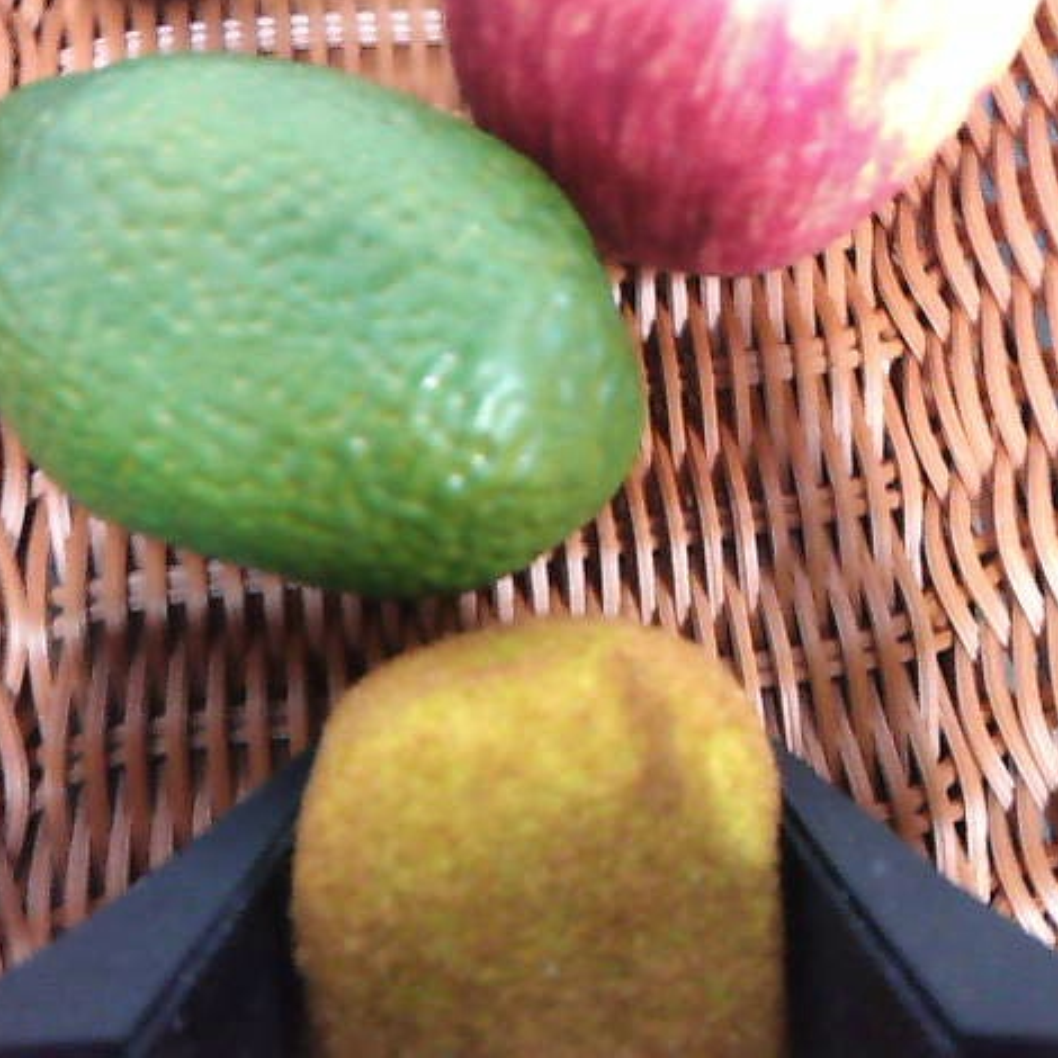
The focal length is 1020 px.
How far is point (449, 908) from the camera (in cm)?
8.6
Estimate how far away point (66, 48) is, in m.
0.161
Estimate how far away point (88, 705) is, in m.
0.142
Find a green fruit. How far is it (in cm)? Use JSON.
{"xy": [282, 314], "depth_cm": 10.3}
